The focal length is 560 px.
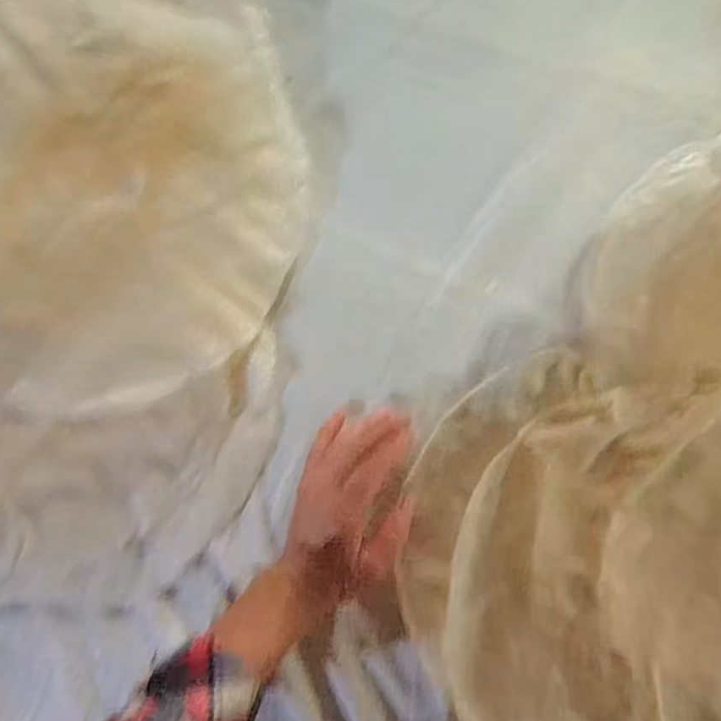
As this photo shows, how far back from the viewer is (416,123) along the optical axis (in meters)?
0.474

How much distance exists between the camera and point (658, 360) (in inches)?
17.17

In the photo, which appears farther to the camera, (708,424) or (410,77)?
(410,77)

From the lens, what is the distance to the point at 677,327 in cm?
43.6

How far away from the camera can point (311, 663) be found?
42.9 cm

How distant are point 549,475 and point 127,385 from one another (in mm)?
327

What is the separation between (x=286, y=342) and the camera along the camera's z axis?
0.457 m

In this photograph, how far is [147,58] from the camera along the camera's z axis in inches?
17.36

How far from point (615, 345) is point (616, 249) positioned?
0.078 metres

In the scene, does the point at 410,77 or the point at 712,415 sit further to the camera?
the point at 410,77

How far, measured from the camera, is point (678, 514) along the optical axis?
422mm

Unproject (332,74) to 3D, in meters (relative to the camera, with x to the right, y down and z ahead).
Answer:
(-0.024, -0.247, 0.474)

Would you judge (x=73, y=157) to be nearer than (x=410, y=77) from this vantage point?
Yes

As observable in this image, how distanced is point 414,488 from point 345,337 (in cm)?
13.3

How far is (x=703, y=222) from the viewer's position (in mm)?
437

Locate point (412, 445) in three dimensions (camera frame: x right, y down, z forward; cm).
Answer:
(3.8, 6.2, 41.5)

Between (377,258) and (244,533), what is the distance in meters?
0.249

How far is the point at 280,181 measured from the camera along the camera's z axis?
45.6 centimetres

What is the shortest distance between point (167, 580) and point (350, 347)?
236 millimetres

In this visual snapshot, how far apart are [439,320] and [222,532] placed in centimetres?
24.5

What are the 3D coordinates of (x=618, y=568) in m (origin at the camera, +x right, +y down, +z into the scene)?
(0.191, 0.153, 0.420)
